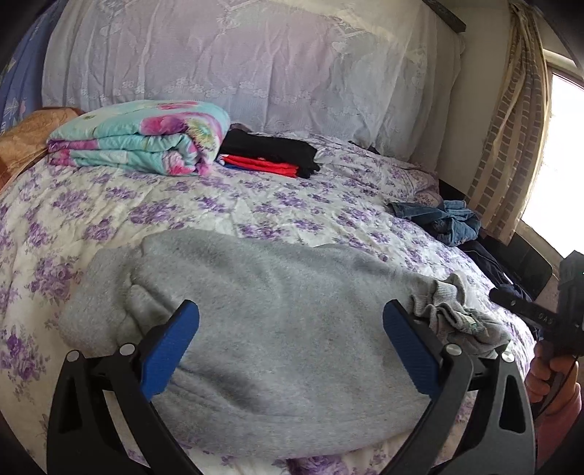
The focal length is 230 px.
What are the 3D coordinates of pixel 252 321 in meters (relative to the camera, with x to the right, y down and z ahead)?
(-0.028, 0.060, 0.158)

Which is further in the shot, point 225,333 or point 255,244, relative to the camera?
point 255,244

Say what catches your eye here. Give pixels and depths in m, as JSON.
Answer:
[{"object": "grey pants", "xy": [277, 314], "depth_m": 0.186}, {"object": "purple-flowered bedspread", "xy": [218, 204], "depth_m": 0.341}, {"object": "ribbed cuff", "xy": [453, 314], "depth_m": 0.190}]

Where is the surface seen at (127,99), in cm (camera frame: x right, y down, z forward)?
(-59.1, -51.0, 53.3)

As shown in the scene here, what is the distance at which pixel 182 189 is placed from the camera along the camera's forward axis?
335mm

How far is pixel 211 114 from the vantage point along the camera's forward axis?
50.6 centimetres

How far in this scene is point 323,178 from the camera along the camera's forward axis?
0.687 metres

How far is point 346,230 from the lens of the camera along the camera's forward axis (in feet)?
1.361

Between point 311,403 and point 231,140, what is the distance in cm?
64.3

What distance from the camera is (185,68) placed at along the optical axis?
541 millimetres

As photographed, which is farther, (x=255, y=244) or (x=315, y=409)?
(x=255, y=244)

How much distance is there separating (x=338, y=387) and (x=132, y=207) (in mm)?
326

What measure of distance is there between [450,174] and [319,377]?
122.3 cm

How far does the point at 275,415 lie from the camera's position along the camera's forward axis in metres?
0.101

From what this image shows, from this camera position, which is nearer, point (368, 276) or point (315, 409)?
point (315, 409)

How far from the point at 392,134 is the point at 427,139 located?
26.3 cm

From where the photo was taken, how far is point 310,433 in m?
0.106

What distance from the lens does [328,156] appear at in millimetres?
751
